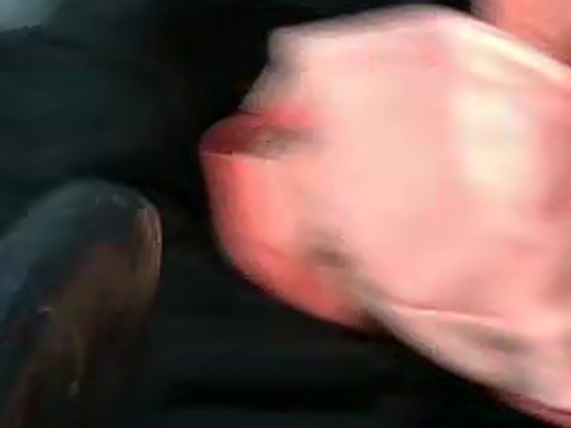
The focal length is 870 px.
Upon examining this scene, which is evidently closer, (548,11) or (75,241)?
(75,241)

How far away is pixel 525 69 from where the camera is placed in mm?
209

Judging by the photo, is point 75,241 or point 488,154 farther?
point 488,154

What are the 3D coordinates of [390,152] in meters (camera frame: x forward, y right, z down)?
(0.202, 0.025, -0.015)

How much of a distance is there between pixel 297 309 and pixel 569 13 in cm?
11.3

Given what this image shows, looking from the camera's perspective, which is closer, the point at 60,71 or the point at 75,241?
the point at 75,241

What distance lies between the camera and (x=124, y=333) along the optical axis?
0.290 ft

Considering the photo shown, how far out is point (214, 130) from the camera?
0.805ft

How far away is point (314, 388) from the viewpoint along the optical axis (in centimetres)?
19.0

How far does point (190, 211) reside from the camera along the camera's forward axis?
0.750 ft

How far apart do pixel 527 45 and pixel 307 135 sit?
0.06 metres

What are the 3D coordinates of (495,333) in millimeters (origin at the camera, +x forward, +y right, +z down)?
(184, 46, 26)

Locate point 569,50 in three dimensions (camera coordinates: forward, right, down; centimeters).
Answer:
(22.8, 7.8, -4.5)

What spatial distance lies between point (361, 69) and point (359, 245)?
47mm

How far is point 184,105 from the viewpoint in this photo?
0.788ft

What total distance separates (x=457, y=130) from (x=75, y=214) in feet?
0.41

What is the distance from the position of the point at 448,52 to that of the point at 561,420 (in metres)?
0.09

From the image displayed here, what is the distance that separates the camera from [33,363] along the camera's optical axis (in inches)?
2.79

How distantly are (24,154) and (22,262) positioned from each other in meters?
0.14

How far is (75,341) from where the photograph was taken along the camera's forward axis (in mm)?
77

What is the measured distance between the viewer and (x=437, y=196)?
194 millimetres
